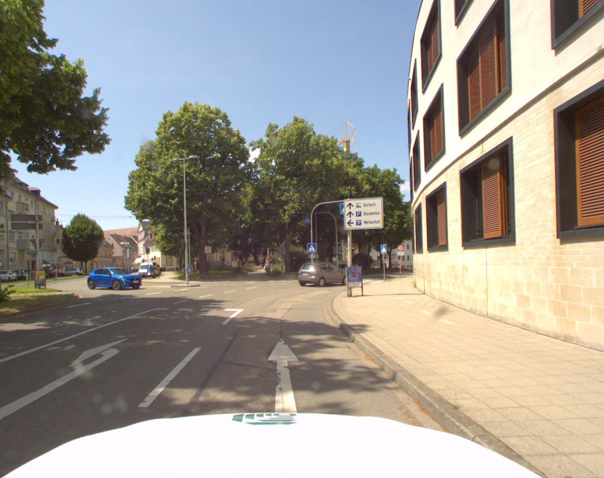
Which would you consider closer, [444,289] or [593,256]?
[593,256]

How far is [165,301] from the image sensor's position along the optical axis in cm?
1627

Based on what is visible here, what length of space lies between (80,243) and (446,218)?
251 ft

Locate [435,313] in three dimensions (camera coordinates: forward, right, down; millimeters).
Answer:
(10669, 3402, 1937)

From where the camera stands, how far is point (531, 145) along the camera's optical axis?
25.4 ft

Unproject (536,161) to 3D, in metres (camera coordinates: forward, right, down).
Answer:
(7.53, 4.04, -1.32)

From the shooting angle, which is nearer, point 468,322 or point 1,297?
point 468,322

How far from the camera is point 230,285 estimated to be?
28.0 metres

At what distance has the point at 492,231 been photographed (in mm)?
9850

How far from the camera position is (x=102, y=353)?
6.59 metres

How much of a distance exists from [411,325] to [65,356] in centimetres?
690

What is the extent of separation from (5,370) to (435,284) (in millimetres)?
13168

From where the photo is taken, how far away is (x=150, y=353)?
6620 millimetres

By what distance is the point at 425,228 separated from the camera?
16371 mm

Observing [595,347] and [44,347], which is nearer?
[595,347]

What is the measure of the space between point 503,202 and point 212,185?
3225 cm

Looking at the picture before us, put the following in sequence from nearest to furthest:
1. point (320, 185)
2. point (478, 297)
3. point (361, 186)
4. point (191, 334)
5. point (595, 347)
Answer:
point (595, 347) → point (191, 334) → point (478, 297) → point (320, 185) → point (361, 186)

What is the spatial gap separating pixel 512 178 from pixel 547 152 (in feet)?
3.78

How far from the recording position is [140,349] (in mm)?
6919

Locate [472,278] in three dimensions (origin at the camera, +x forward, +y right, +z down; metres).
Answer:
(10.68, 4.31, 1.02)

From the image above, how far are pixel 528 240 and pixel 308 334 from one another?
180 inches

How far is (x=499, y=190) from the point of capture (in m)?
9.43

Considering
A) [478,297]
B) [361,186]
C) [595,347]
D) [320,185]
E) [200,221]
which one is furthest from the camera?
[361,186]
